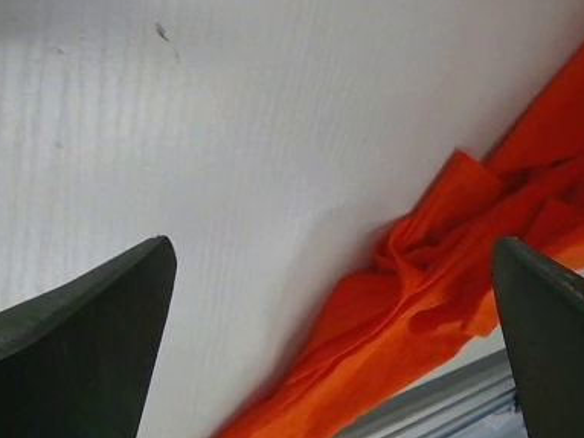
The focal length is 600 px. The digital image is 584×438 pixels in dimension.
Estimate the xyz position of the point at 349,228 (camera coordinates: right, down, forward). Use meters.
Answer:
(0.031, 0.005, 0.316)

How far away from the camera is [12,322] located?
96 mm

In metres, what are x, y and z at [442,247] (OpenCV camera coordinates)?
(0.088, 0.017, 0.345)

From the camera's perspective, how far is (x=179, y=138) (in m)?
0.23

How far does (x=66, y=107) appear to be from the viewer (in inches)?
7.80

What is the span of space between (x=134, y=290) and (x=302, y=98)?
5.67 inches

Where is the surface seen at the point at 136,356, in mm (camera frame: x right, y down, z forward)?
(-32, 28, 128)

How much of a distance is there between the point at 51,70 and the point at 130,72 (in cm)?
2.5

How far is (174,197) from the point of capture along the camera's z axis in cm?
24.3

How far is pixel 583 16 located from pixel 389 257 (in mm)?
178

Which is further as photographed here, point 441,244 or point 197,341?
point 441,244

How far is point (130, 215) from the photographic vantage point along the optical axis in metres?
0.24

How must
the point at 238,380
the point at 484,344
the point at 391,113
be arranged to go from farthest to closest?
the point at 484,344 → the point at 238,380 → the point at 391,113

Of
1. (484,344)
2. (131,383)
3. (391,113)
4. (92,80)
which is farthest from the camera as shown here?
(484,344)

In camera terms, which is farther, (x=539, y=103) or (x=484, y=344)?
(x=484, y=344)

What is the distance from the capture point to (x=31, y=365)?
0.09 m

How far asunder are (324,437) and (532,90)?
10.15 inches

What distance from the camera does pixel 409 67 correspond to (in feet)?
0.90

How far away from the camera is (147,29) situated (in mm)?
197

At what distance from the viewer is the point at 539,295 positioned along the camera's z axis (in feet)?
0.37

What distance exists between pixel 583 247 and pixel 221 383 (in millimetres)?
222

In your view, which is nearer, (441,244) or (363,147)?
(363,147)

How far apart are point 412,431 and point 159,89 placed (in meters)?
0.41
